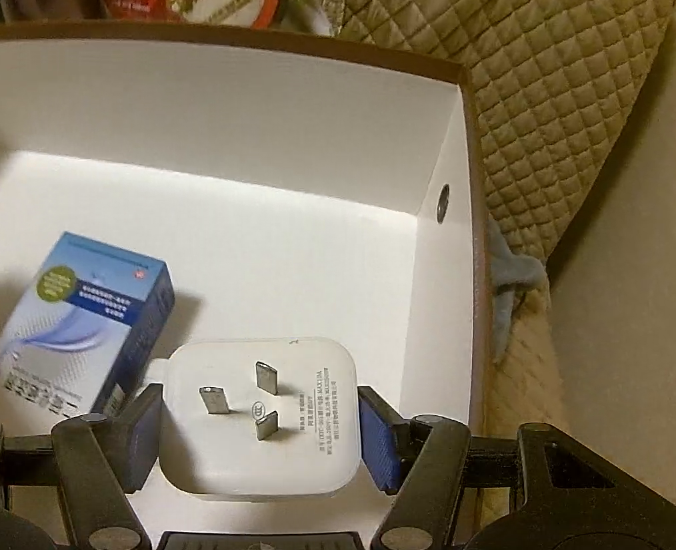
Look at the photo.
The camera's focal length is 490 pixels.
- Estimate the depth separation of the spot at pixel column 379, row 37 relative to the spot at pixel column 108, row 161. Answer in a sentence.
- With the spot at pixel column 108, row 161 set to zero depth, the spot at pixel column 379, row 37 sits at 15.4 cm.
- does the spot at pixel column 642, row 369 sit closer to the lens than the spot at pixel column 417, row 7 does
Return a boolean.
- false
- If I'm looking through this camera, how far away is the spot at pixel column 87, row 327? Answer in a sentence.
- The range from the camera to the spot at pixel column 87, row 327 is 21.1 cm.
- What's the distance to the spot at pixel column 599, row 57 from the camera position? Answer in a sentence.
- Looking through the camera, the spot at pixel column 599, row 57 is about 47.9 cm away.
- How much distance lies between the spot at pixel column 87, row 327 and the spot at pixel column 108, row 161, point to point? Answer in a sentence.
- The spot at pixel column 87, row 327 and the spot at pixel column 108, row 161 sit about 15.9 cm from each other.
